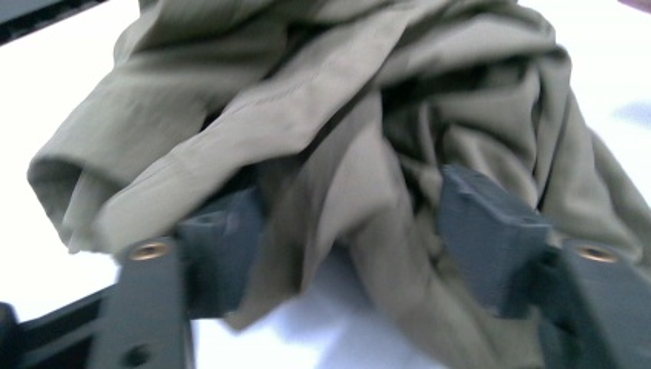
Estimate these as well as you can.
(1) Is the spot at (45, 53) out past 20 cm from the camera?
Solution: Yes.
